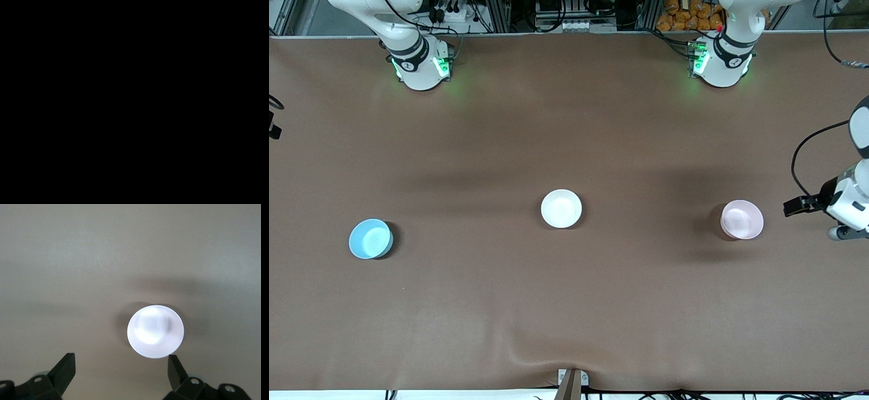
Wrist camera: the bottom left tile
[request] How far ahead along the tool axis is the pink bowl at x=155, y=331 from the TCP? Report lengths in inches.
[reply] Roughly 8 in
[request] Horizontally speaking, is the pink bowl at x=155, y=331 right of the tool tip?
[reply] Yes
